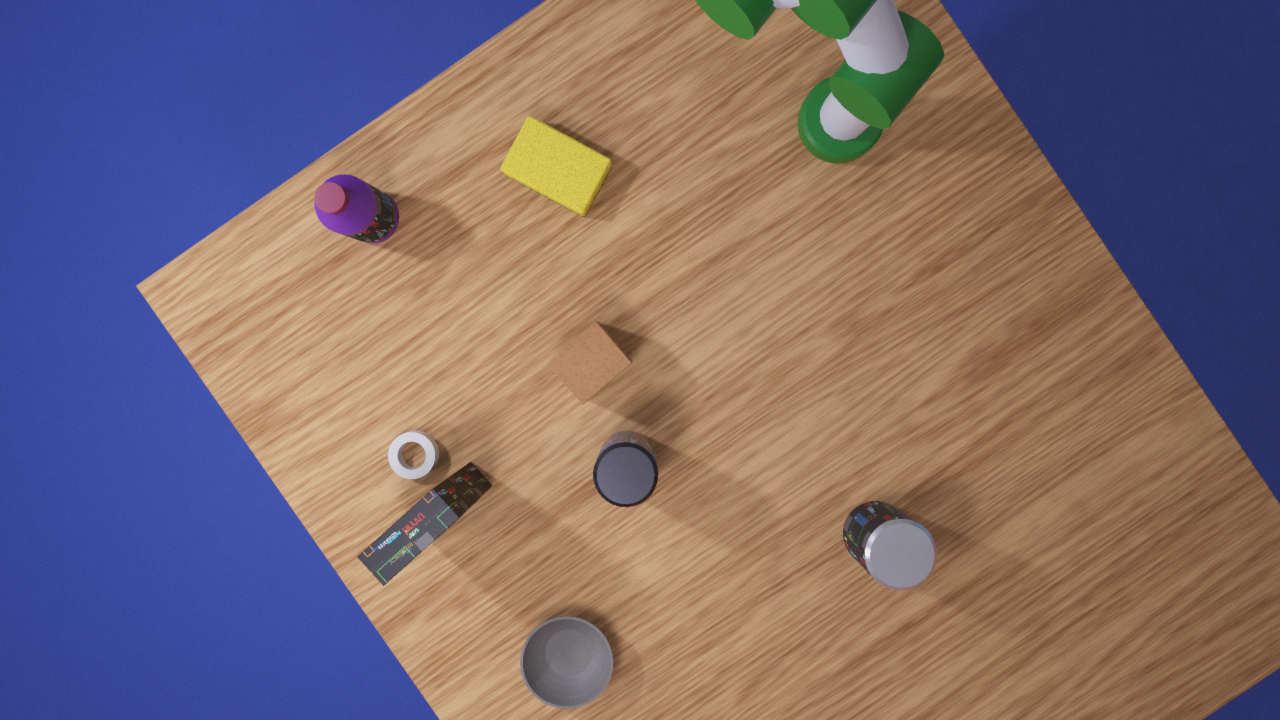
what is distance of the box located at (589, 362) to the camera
37.1 in.
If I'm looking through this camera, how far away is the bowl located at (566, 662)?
40.1 in.
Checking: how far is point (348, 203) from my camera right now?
34.9 in.
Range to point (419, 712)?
71.3 in.
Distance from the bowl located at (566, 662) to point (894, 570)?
15.1 in.
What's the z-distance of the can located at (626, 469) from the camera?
35.3 in.
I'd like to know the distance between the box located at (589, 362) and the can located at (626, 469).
4.9 in.
